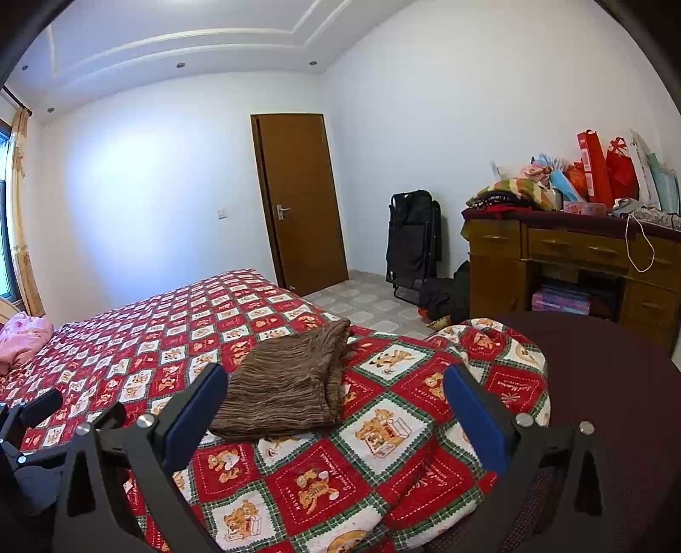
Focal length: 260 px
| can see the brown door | YES. |
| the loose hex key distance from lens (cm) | No loose hex key in this image. |
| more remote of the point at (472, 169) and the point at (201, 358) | point at (472, 169) |
